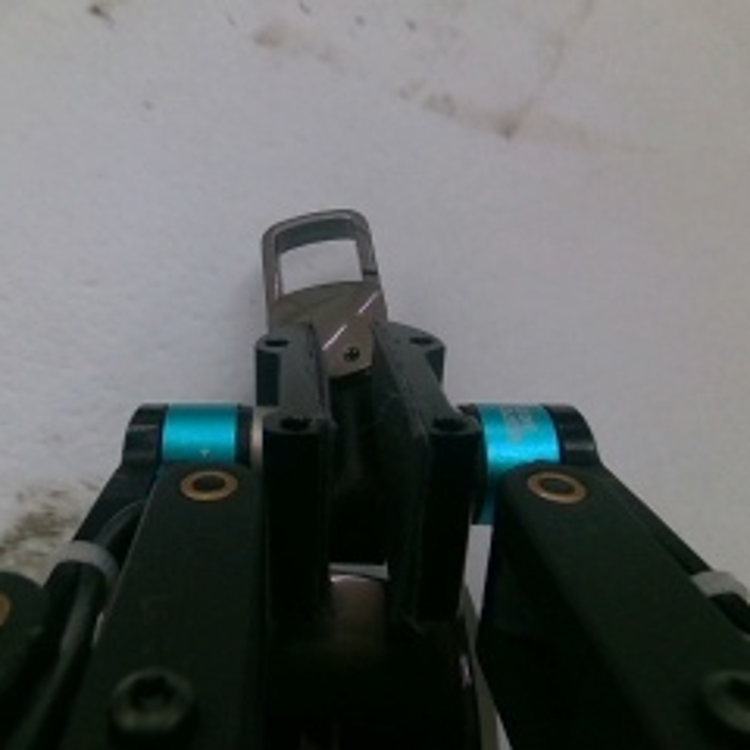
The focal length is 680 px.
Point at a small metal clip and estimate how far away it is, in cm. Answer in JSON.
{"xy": [342, 304], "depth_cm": 12.4}
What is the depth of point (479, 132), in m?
0.166
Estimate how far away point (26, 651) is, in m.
0.056
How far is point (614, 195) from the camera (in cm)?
15.5
